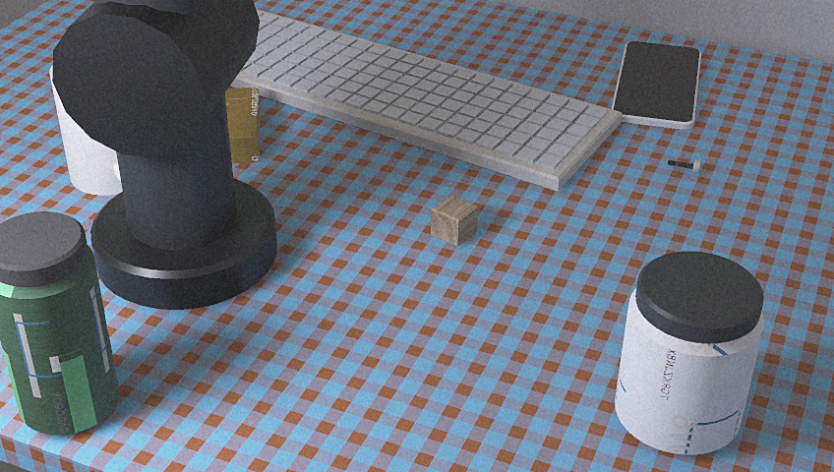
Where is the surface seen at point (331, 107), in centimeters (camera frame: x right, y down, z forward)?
(-7.6, -11.4, 104.9)

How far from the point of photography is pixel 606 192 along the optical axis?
3.164 feet

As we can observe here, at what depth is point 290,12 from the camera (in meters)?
1.24

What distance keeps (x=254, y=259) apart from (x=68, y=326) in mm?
184

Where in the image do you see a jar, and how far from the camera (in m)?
[54, 324], 0.680 m

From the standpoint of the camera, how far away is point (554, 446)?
28.79 inches

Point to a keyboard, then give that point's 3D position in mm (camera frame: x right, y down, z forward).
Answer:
(426, 101), at (8, -120, 1050)

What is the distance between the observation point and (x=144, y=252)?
0.83 m

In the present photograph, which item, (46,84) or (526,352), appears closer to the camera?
(526,352)

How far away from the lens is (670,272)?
702mm

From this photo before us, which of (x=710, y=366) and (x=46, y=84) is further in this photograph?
(x=46, y=84)

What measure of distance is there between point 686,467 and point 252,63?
0.59 m

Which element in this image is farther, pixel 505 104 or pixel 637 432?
pixel 505 104

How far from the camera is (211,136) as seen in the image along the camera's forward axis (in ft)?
2.63

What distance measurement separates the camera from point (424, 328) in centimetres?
82.2

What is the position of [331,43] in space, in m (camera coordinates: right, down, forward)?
(-0.083, -0.187, 1.142)

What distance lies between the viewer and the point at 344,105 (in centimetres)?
104.9

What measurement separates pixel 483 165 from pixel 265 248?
226mm

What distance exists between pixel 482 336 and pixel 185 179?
231 mm
